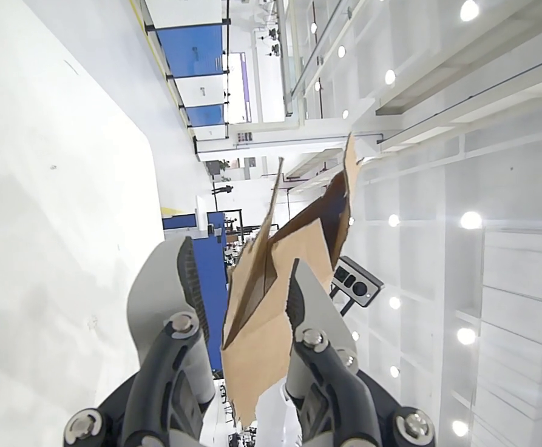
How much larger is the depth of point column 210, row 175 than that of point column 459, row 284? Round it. 2.3 m.
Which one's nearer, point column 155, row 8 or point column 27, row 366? Point column 27, row 366.
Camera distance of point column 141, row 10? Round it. 3.7 m.
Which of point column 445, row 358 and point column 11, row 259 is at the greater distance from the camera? Point column 445, row 358.
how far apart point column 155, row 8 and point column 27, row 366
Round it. 4.6 m.
